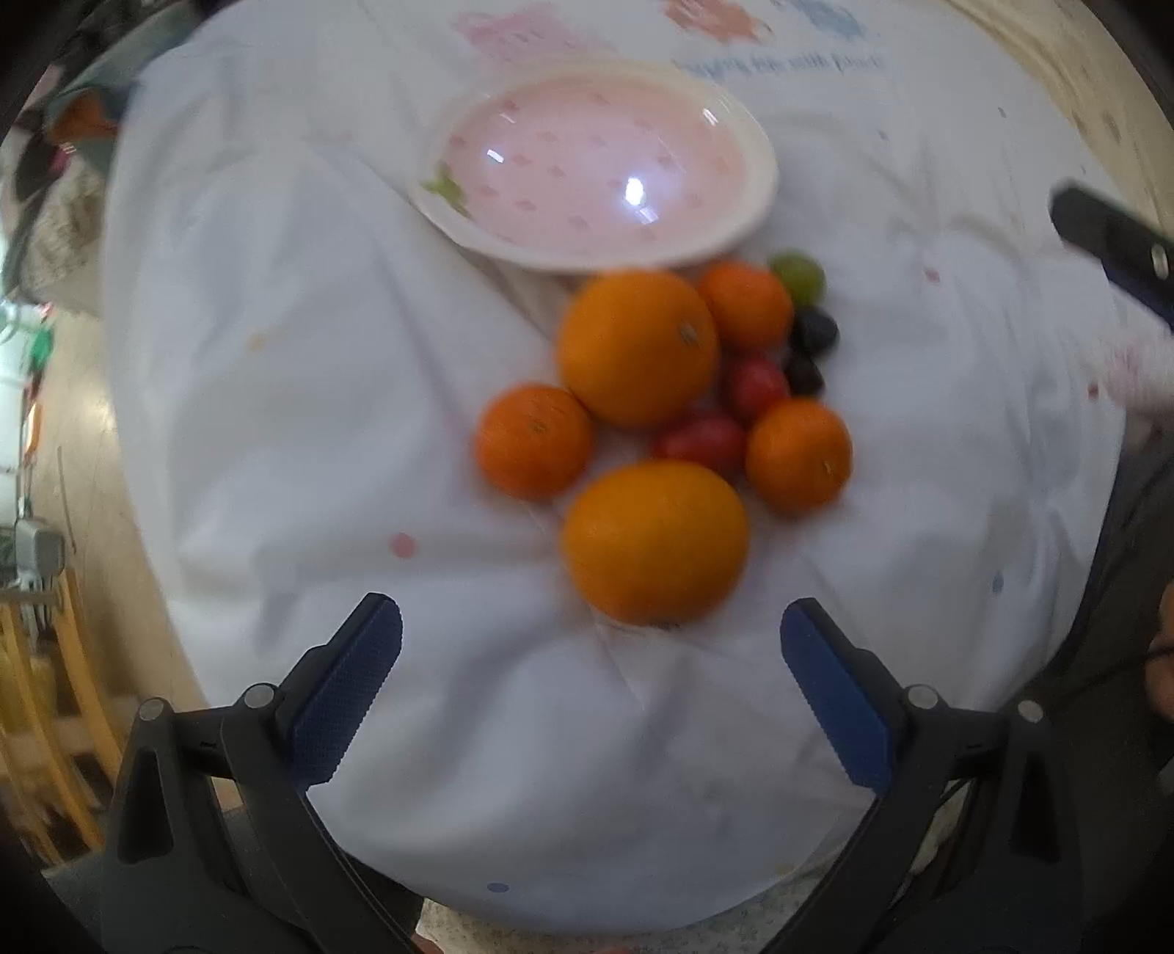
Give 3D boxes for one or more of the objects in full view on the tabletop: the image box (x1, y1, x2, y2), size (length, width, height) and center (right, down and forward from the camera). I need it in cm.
orange fruit: [561, 460, 749, 625]; [5.6, 5.1, 3.1]; [2.2, 2.1, 14.4] cm
orange fruit: [557, 271, 719, 429]; [5.5, 5.2, 3.0]; [1.8, -4.5, 15.8] cm
orange fruit: [745, 398, 853, 516]; [4.0, 3.9, 2.0]; [7.8, -0.6, 15.5] cm

